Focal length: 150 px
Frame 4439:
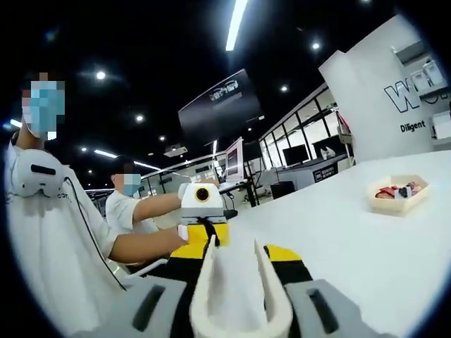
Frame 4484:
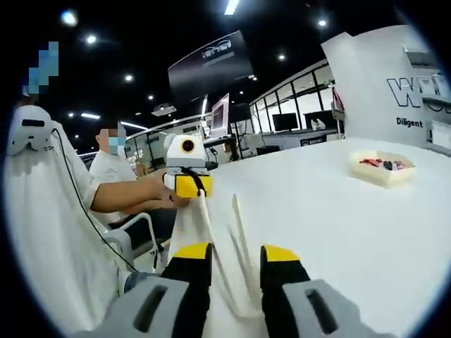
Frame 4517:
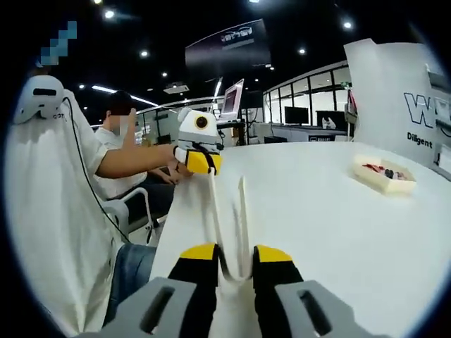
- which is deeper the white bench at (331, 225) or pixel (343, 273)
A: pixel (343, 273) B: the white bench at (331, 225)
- B
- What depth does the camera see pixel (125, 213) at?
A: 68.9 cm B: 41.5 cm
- B
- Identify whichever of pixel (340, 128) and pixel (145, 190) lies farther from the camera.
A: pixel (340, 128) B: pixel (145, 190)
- A
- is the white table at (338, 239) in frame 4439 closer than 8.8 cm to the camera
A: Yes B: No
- B
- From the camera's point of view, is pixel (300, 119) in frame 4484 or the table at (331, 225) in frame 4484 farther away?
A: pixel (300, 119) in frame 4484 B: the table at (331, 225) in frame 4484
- A
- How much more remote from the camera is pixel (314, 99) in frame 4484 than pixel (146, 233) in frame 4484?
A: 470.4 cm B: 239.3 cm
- B
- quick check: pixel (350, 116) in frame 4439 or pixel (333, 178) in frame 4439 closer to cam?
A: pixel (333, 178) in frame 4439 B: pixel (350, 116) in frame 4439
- A
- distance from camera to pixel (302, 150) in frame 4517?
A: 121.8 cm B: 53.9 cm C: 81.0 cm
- B
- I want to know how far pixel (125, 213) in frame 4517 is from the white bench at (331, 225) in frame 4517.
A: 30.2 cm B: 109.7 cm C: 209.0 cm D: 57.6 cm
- D
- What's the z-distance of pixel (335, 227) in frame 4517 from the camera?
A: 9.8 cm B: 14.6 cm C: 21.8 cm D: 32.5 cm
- B
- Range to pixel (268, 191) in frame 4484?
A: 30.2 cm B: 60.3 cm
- A
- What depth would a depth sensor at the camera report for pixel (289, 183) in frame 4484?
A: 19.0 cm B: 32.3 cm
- B
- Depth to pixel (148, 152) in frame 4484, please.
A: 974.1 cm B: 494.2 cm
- B
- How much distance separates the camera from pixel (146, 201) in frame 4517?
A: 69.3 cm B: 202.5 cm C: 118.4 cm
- A
